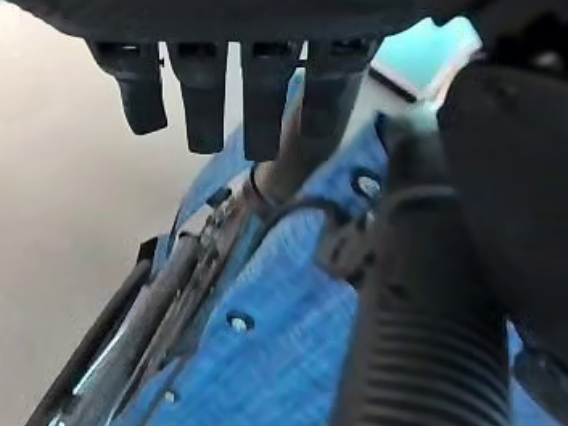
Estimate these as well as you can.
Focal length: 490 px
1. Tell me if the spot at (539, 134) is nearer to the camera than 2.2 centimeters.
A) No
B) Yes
A) No
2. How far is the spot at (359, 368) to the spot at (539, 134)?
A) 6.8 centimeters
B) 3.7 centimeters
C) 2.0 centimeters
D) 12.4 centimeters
B) 3.7 centimeters
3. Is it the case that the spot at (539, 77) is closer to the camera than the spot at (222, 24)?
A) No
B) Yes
B) Yes
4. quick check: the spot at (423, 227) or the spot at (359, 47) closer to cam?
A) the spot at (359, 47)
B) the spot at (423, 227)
B) the spot at (423, 227)
